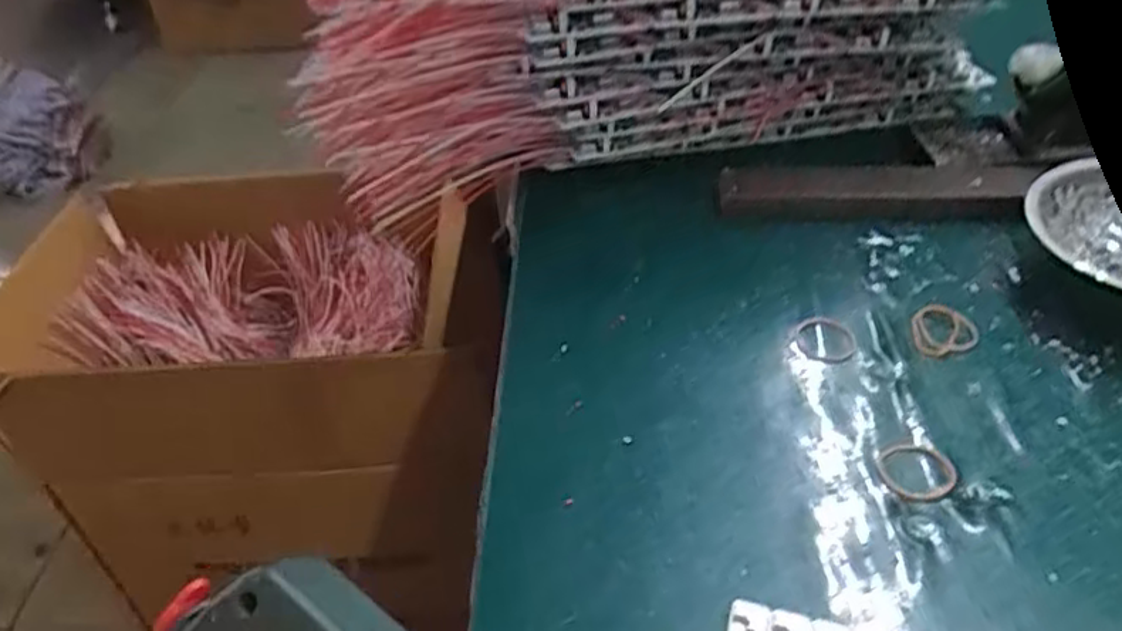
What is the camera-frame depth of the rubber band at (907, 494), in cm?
36.9
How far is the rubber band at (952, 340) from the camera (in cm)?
43.9
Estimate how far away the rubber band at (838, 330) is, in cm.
43.8
